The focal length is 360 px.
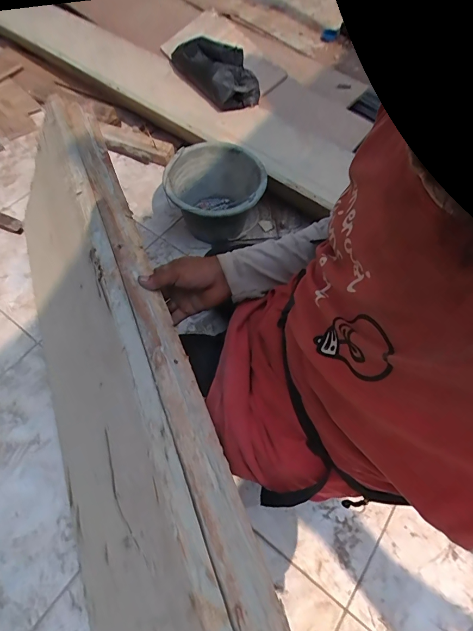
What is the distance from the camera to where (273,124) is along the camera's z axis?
41.13 inches

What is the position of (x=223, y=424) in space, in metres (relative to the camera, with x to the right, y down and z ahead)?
(-0.017, 0.145, 0.482)

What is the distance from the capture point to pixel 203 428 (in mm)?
437

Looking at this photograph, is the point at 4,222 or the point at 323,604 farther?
the point at 4,222

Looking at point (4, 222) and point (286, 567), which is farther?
point (4, 222)

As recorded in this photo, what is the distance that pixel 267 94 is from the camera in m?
1.086

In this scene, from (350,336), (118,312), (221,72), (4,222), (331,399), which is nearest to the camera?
(350,336)

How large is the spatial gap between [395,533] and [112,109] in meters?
1.355

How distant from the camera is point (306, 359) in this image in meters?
0.346

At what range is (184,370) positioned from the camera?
478 mm

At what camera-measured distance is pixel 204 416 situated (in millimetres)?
447

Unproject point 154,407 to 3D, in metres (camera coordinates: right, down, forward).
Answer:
(-0.098, 0.109, 0.430)

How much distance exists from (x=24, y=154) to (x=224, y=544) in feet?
4.072

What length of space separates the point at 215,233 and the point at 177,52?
2.177 ft

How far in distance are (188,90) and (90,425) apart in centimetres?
105.2

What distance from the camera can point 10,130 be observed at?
1.161 meters

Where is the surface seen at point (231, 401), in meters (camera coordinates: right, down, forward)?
(-0.007, 0.115, 0.487)

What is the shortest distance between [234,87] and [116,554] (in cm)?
115.9

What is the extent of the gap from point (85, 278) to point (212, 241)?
1.545 ft

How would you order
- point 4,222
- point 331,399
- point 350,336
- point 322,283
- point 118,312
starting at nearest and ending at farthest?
point 350,336
point 331,399
point 322,283
point 118,312
point 4,222

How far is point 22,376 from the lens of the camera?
2.557ft

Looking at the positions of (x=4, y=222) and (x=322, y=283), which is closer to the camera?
(x=322, y=283)

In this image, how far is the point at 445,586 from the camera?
63.1 cm
